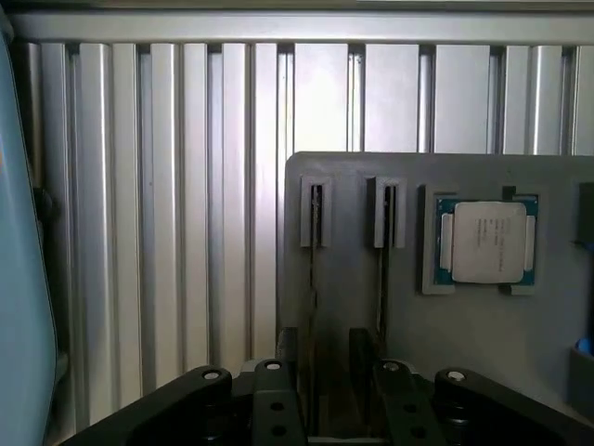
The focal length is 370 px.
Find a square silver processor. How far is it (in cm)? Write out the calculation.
Pixel: (489, 228)
Endpoints: (489, 202), (489, 282)
Apparent size = 282 - 202 = 80 px
Real size ≈ 4.2 cm
Distance = focal length · real size / apparent size = 370 · 4.2 / 80 = 19.4 cm
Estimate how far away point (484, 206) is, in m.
0.187
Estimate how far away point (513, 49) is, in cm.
20.3
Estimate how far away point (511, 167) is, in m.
0.199
